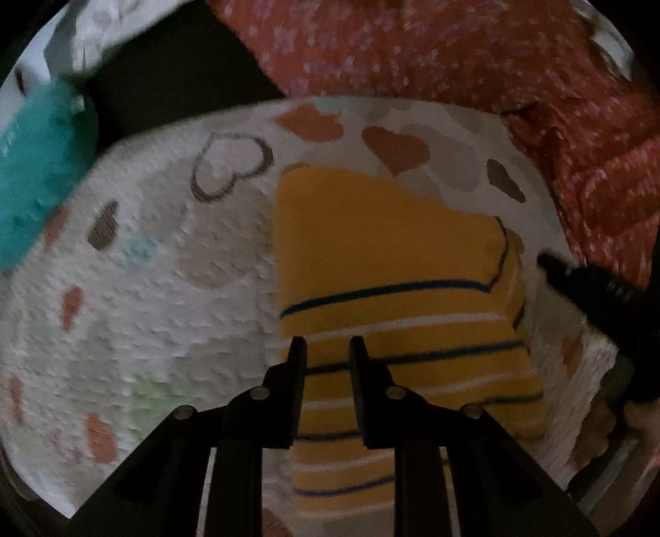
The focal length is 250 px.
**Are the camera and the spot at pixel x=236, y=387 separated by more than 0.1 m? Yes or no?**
yes

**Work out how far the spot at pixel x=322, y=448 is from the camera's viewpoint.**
0.126 m

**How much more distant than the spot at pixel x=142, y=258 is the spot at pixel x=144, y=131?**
0.094 m

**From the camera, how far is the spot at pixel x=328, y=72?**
0.296 m

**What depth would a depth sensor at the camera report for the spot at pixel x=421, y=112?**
0.315 m

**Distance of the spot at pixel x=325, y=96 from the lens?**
0.328 m

